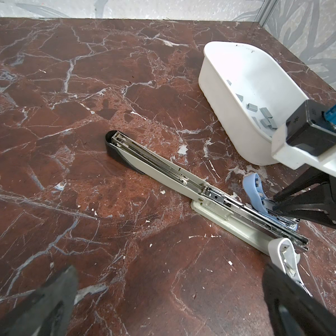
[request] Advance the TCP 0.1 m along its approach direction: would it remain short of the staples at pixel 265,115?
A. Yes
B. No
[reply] A
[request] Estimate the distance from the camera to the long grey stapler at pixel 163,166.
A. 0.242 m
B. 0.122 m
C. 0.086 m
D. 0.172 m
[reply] A
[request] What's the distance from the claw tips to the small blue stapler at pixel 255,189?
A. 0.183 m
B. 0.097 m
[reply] A
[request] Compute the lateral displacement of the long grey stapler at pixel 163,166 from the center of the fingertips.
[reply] left: 0.005 m
